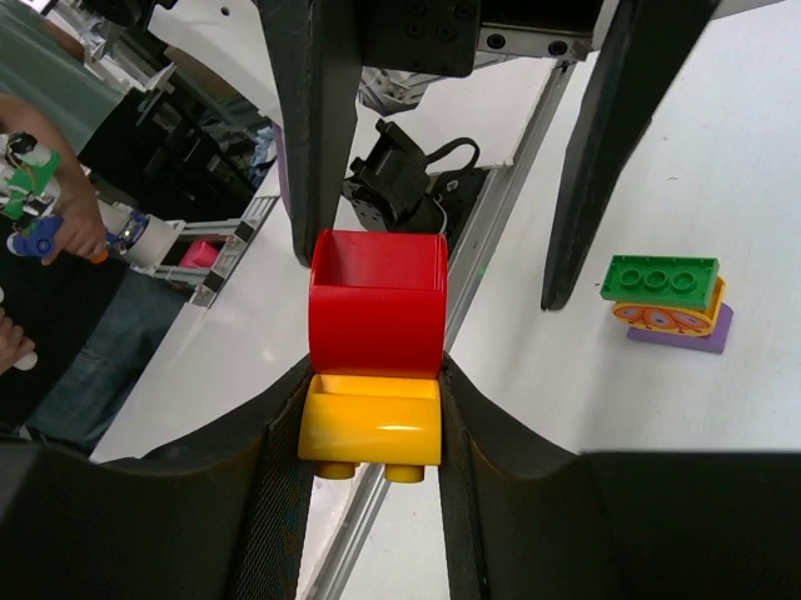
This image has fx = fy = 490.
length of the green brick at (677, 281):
65 millimeters
